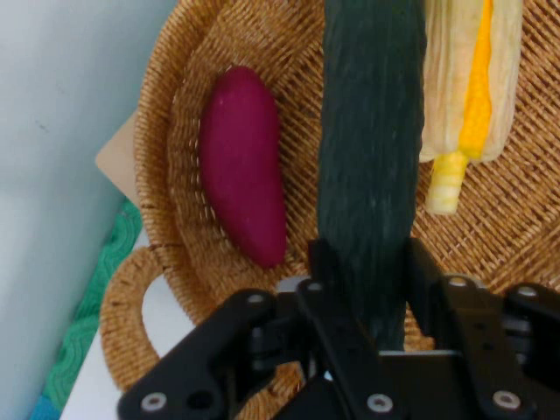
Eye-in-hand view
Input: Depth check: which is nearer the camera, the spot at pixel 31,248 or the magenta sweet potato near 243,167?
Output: magenta sweet potato near 243,167
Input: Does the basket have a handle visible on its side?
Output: Yes, a looped handle is visible on the side of the basket.
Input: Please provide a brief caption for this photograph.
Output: Gripper above vegetables in a wicker basket
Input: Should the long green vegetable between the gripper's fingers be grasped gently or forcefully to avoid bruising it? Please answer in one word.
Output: Gently
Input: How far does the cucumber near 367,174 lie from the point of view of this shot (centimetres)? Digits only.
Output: 17.5
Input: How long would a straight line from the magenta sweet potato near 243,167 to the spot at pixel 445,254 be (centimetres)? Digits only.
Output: 12.7
